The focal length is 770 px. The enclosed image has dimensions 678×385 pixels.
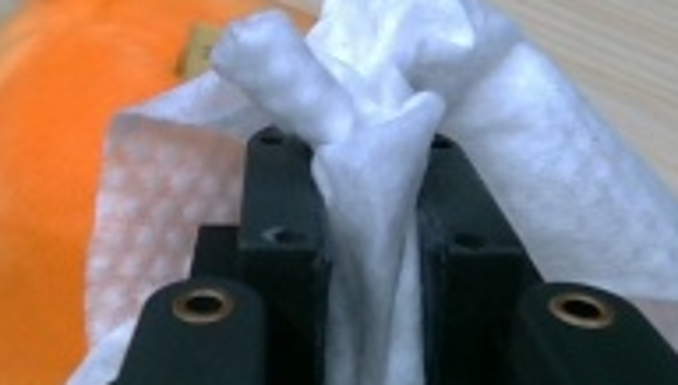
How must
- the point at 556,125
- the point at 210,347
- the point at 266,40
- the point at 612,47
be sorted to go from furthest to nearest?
the point at 612,47
the point at 556,125
the point at 266,40
the point at 210,347

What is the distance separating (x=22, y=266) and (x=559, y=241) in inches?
2.97

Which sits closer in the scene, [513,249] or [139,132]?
[513,249]

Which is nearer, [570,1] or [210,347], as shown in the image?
[210,347]

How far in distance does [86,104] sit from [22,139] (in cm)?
1.2

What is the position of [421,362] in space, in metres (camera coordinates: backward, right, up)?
(-0.085, 0.009, -0.018)

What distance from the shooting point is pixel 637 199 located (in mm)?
109

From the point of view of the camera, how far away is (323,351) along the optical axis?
0.080 meters

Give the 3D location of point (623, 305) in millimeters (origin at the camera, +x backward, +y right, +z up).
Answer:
(-72, 25, -10)

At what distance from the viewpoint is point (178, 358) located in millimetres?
62

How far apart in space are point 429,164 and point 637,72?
7.39 inches

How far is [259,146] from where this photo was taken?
0.096 meters

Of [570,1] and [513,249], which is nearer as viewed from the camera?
[513,249]

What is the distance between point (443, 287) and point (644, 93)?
19.9 cm

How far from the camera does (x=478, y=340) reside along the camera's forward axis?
3.09 inches

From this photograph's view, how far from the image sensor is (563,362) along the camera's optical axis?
0.209 feet

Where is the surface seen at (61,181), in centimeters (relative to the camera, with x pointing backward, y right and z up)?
(-11.4, -4.2, 0.2)

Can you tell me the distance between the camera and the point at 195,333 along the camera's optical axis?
6.5cm

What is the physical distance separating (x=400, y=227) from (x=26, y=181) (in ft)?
0.203

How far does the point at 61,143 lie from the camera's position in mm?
118

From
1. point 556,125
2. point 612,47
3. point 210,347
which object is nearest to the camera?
point 210,347

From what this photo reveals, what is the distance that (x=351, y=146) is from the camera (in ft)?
0.293
